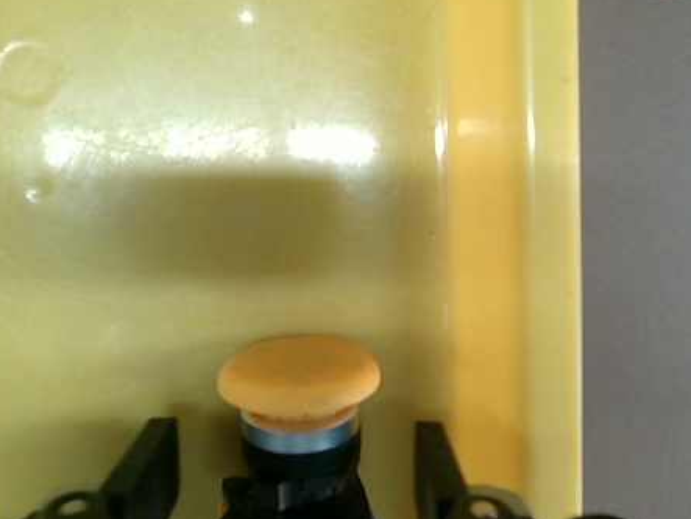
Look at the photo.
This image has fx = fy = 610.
Please report the distance between the lens and the point at (538, 273). Use cm. No need to be exact. 15cm
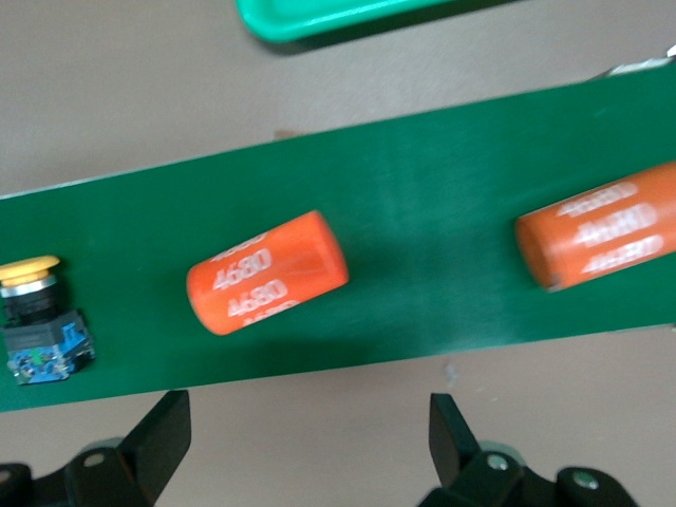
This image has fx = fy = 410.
Please report the distance between the lens and the point at (134, 449). Use cm. No need to be exact. 11cm
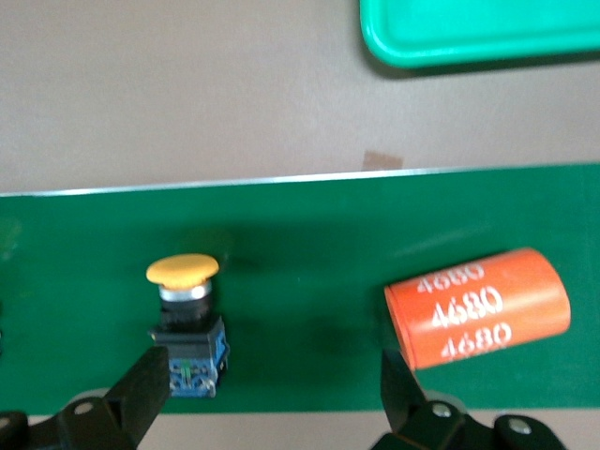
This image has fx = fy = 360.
Please report the distance between the lens and the point at (168, 15). Use cm. No need to be exact. 26cm
